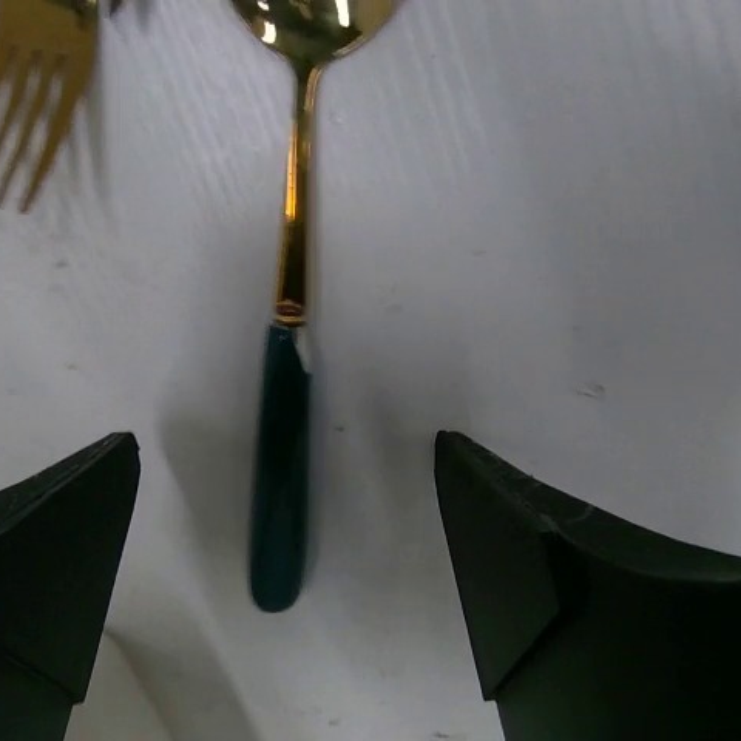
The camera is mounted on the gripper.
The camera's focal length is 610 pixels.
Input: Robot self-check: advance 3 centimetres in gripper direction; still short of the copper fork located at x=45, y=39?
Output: yes
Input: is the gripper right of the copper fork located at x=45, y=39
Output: yes
